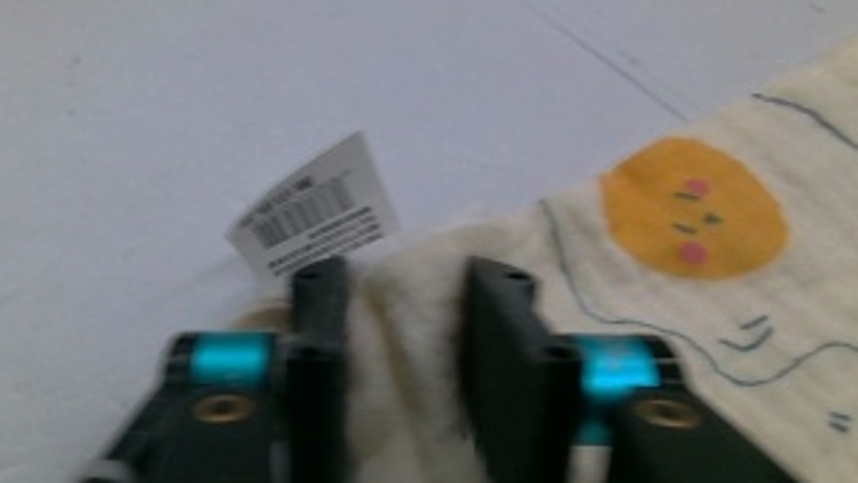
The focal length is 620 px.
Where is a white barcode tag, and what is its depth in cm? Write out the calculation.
Pixel: (313, 208)
Edge pixels: (290, 174), (327, 257)
Apparent size = √((327 − 290)² + (257 − 174)²) = 91 px
Real size ≈ 1.4 cm
Distance from the camera = focal length × real size / apparent size = 620 × 1.4 / 91 = 9.5 cm
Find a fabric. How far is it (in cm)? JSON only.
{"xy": [413, 370], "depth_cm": 9.5}
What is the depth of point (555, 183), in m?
0.133
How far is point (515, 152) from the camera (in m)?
0.138
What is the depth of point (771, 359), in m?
0.113
